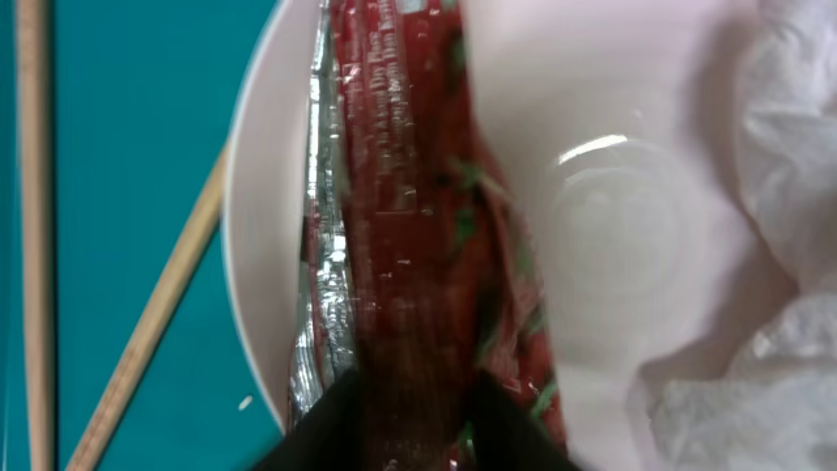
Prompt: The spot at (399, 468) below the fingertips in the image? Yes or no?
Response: yes

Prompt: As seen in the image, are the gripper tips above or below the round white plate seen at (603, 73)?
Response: below

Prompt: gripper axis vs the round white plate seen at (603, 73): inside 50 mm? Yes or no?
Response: no

